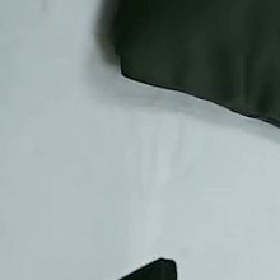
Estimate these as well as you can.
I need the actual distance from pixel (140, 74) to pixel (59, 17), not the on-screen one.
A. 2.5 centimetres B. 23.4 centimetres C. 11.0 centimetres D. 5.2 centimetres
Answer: D
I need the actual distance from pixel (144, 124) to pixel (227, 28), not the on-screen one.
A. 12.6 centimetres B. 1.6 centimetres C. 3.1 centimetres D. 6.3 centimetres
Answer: D
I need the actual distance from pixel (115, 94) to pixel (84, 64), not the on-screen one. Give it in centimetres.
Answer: 2.1 centimetres
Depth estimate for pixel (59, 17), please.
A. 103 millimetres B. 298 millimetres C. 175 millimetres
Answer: B
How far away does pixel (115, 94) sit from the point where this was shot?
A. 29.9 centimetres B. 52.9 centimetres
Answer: A
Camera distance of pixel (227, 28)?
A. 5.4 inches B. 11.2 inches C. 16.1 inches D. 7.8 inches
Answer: B
